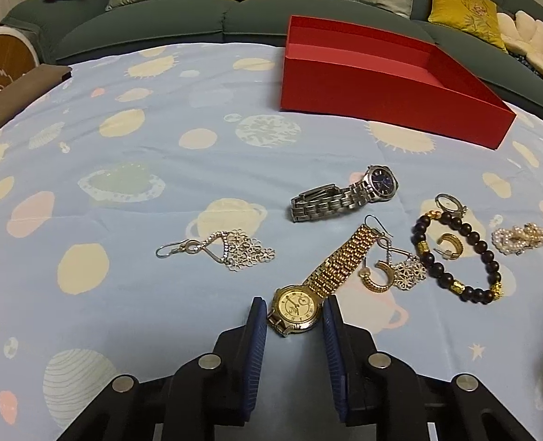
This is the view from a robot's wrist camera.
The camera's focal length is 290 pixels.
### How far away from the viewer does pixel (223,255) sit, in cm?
14.5

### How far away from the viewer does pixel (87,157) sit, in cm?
19.8

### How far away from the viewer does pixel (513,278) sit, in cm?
13.7

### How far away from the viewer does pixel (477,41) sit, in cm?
79.6

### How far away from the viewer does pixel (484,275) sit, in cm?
13.9

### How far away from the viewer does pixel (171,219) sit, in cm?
15.9

